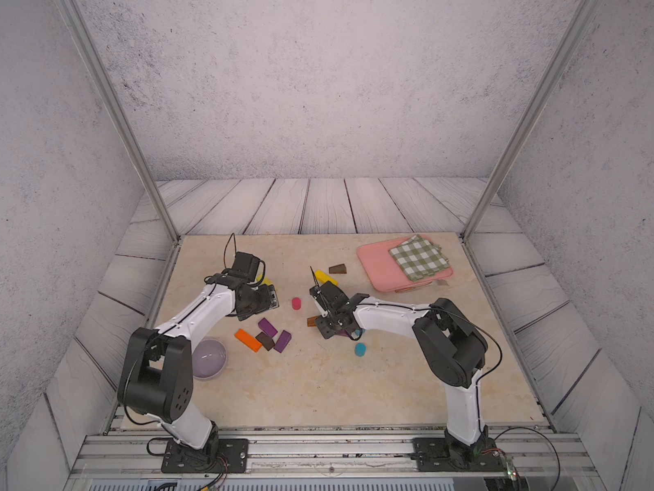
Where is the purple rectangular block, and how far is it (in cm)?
(284, 340), 93.6 cm
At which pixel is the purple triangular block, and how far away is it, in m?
(266, 326), 0.973 m
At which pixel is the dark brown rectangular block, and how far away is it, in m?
(266, 342), 0.932 m
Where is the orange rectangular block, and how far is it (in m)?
(241, 334), 0.960 m
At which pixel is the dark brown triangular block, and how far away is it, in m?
(341, 269), 1.123 m
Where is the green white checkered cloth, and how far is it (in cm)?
(419, 258), 113.9 cm
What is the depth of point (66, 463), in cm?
71.8
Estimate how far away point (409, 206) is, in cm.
118.0
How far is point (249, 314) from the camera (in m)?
0.819
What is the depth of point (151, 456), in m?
0.735
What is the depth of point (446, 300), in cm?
56.1
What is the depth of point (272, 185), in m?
1.107
